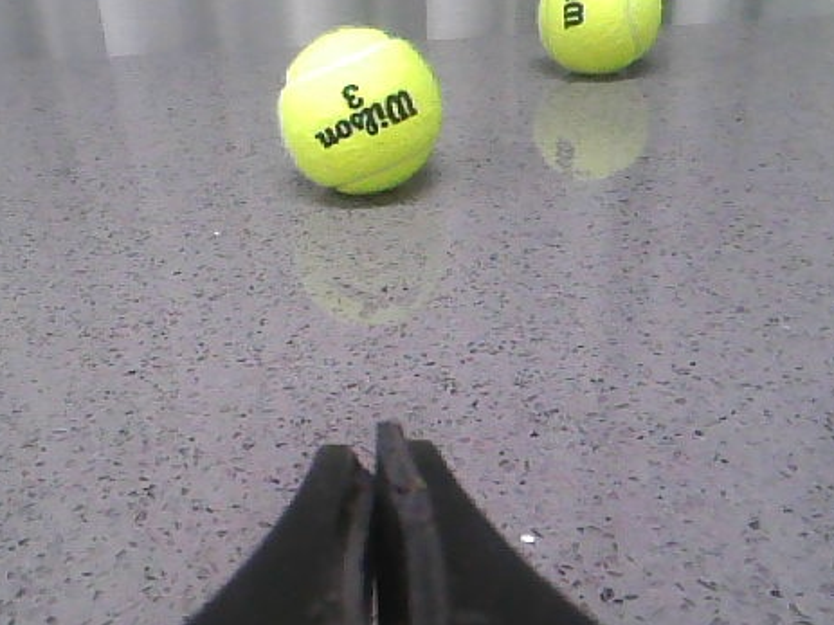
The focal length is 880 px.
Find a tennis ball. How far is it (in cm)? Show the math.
Location: (361, 110)
Endpoints: (359, 27), (359, 193)
Size in the image = 193 − 27 = 166 px
True size ≈ 6.6 cm
Distance = focal length × true size / size in the image = 880 × 6.6 / 166 = 35.0 cm
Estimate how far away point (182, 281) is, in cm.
31.8
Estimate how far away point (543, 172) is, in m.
0.39
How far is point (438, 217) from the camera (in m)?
0.35
